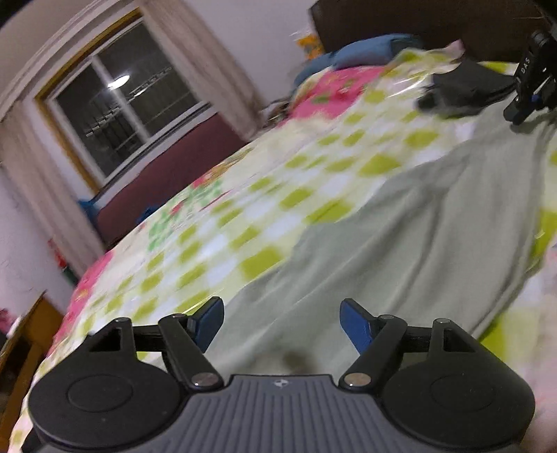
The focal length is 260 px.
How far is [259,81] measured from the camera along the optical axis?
2.07 meters

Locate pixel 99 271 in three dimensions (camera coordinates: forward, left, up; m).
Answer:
(1.011, 0.869, -0.135)

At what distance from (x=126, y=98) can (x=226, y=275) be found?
2576 mm

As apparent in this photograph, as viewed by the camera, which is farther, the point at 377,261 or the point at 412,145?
the point at 412,145

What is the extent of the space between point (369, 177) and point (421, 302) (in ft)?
0.76

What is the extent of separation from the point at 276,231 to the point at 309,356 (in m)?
0.23

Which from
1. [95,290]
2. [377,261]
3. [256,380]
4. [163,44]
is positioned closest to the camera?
[256,380]

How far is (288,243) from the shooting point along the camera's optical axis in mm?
340

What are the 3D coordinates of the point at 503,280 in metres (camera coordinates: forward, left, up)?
(0.139, -0.164, -0.028)

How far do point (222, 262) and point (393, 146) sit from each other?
0.34 metres

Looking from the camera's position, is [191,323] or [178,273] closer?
[191,323]

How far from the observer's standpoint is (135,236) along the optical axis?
1.06 metres

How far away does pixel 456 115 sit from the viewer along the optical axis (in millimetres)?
357

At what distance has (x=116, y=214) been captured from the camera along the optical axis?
1.99 m

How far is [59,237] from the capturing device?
176.8cm

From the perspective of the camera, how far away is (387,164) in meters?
0.35

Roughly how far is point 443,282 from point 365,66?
898 mm

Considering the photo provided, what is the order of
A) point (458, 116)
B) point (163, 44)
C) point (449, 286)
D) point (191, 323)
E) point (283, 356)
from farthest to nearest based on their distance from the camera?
1. point (163, 44)
2. point (458, 116)
3. point (283, 356)
4. point (449, 286)
5. point (191, 323)

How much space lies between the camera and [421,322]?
152mm

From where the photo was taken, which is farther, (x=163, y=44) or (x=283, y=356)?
(x=163, y=44)

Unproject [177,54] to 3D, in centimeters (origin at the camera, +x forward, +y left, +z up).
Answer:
(170.8, 92.1, 166.0)

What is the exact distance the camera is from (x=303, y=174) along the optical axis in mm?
515

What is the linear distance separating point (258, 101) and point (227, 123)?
36.5cm
